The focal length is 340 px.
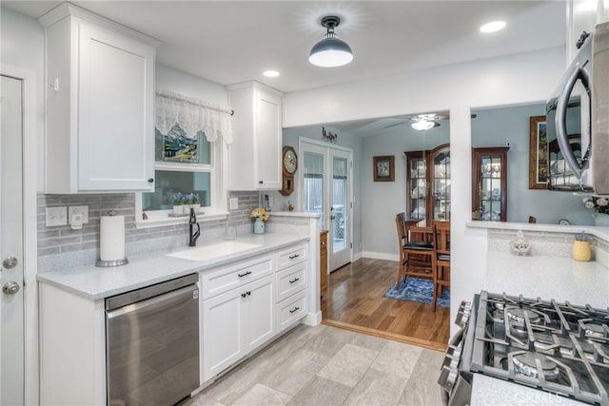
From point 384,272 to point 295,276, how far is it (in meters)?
2.63

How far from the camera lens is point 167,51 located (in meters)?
2.51

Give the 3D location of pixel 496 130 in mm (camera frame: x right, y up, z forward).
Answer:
(2834, 1069, 4980)

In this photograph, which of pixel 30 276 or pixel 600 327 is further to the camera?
pixel 30 276

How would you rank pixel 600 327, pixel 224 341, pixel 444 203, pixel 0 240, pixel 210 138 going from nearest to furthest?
1. pixel 600 327
2. pixel 0 240
3. pixel 224 341
4. pixel 210 138
5. pixel 444 203

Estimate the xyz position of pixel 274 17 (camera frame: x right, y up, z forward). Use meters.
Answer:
(-0.18, 1.12, 2.04)

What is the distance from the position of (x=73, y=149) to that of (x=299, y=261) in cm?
203

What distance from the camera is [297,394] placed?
226 cm

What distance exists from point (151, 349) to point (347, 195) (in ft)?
14.6

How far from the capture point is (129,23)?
208cm

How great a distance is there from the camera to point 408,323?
341 centimetres

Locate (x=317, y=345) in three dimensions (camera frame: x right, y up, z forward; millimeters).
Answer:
(112, -1244, 2938)

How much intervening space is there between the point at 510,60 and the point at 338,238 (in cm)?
363

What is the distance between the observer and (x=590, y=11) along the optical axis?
100cm

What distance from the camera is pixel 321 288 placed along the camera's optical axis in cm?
414

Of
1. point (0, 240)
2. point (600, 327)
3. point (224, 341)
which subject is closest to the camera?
point (600, 327)

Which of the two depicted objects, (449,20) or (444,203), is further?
(444,203)

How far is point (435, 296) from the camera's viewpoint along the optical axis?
3854mm

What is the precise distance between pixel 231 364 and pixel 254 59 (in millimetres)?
2325

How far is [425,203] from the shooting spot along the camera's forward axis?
5688 mm

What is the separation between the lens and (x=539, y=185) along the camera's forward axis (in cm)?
464

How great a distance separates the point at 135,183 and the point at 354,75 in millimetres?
2069

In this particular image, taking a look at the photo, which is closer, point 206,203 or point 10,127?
point 10,127
